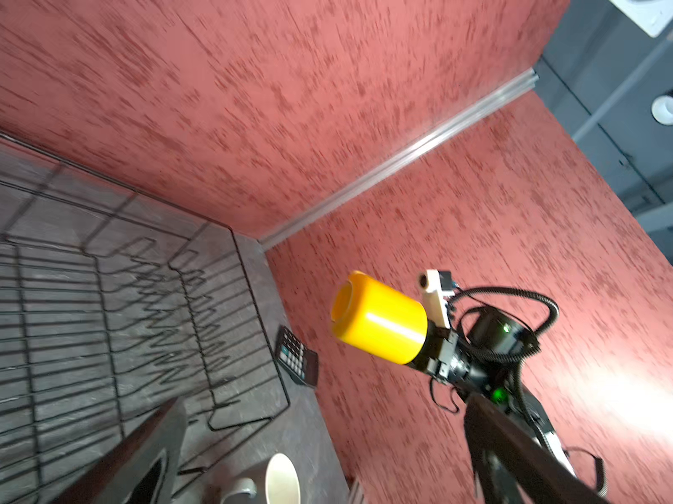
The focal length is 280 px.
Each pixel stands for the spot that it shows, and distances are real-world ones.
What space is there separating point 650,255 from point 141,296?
43.37 inches

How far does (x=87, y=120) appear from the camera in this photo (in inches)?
15.02

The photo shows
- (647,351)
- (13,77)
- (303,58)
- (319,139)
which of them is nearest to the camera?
(13,77)

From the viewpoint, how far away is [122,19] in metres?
0.305

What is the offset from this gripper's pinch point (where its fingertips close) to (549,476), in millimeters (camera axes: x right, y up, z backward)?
(52, 4, 29)

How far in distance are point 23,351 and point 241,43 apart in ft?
1.390

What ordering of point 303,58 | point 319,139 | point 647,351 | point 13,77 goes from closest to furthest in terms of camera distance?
point 13,77 < point 303,58 < point 319,139 < point 647,351

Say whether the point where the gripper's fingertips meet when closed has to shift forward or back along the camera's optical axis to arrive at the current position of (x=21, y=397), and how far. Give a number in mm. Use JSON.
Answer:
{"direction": "forward", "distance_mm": 152}

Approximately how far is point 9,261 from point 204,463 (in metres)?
0.346

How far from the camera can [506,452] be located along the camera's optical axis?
0.254 feet

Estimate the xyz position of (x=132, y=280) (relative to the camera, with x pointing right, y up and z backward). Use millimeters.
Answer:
(-319, -42, -429)

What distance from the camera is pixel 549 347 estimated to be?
2.447ft

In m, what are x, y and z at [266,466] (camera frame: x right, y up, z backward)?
(-0.097, -0.274, -0.384)

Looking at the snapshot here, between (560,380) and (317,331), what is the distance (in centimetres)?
64.7

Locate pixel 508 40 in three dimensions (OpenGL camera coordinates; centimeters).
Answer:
(37.8, 43.9, -64.1)

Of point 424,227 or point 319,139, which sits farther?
point 424,227

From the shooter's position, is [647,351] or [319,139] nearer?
[319,139]

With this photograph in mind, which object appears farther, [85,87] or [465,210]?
[465,210]

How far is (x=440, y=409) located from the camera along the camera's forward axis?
79.0 centimetres

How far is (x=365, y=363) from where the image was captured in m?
0.859

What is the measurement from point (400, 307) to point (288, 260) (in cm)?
68.1

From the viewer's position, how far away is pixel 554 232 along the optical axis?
77.7 cm

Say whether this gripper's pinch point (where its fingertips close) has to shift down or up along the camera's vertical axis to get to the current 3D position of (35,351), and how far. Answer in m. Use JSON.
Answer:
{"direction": "down", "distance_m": 0.048}

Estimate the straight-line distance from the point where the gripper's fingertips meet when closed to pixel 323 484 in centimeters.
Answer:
72.3

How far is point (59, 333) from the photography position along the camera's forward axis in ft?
1.017

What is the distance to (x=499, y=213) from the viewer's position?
818 mm

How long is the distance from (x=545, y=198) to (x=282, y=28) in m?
0.772
